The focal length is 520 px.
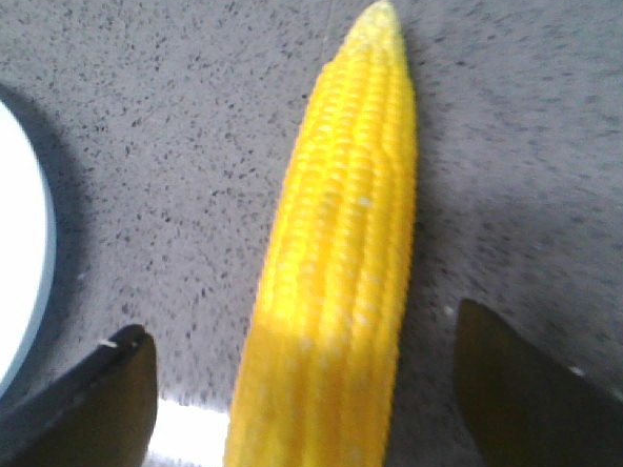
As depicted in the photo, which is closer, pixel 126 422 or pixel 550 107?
pixel 126 422

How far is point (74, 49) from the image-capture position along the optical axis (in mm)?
239

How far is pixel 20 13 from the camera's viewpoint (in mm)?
249

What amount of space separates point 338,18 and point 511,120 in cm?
8.7

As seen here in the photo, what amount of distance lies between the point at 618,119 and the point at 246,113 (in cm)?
14.7

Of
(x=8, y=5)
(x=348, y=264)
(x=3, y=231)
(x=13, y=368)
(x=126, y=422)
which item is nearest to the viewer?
(x=126, y=422)

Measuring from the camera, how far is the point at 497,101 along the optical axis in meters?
0.210

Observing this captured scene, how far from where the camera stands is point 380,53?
0.596ft

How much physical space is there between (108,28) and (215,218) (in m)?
0.110

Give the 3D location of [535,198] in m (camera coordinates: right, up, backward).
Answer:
(0.085, 0.013, -0.199)

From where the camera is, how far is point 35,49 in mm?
242

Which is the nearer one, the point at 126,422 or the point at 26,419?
the point at 26,419

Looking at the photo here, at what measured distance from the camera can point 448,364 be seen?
189 mm

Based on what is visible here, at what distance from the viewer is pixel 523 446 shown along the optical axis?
0.295ft

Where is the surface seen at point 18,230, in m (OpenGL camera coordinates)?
(-0.117, 0.001, -0.206)

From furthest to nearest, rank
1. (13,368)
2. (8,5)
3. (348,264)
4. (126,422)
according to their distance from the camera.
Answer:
(8,5)
(13,368)
(348,264)
(126,422)

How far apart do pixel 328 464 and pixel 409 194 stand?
8.5 centimetres

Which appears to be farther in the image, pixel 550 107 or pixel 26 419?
pixel 550 107

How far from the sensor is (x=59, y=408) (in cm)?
8.0

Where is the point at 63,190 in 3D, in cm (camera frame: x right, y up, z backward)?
(-10.7, 1.8, -22.2)

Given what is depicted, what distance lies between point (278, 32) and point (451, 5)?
3.00 inches

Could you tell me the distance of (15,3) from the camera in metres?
0.250

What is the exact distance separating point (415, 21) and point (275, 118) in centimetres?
7.4
